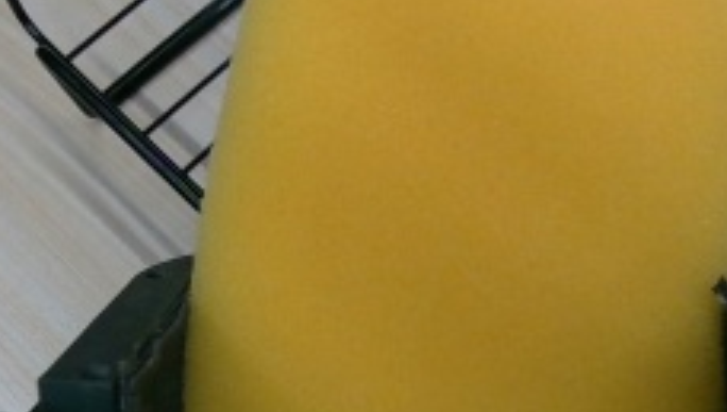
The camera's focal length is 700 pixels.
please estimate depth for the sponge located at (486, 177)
about 87 mm
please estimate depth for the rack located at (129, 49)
about 252 mm
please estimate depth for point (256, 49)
about 91 mm
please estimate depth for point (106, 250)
about 224 mm
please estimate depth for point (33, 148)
about 238 mm
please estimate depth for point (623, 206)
about 86 mm
